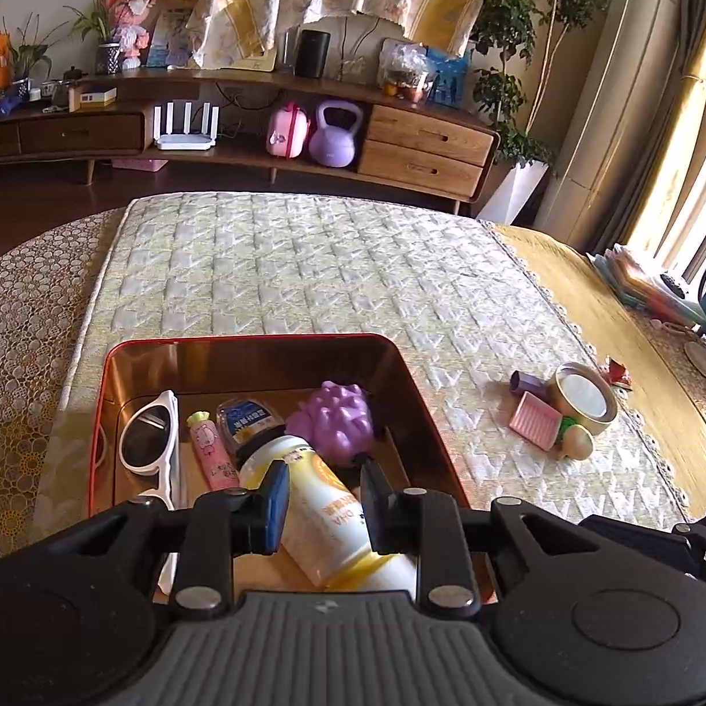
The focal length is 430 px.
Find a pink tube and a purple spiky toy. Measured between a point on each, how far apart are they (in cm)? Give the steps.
Pink tube: pixel (213, 454), depth ~ 24.1 cm
Purple spiky toy: pixel (337, 416), depth ~ 24.2 cm
Difference across the image ~ 7.5 cm
Depth difference = 24.2 - 24.1 = 0.1 cm
Distance = sqrt(difference across the image**2 + depth difference**2) = sqrt(7.5**2 + 0.1**2) = 7.5 cm
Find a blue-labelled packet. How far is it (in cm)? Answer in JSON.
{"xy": [247, 416], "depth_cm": 26.3}
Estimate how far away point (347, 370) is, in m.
0.295
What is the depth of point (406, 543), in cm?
9.5
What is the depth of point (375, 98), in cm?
137.1
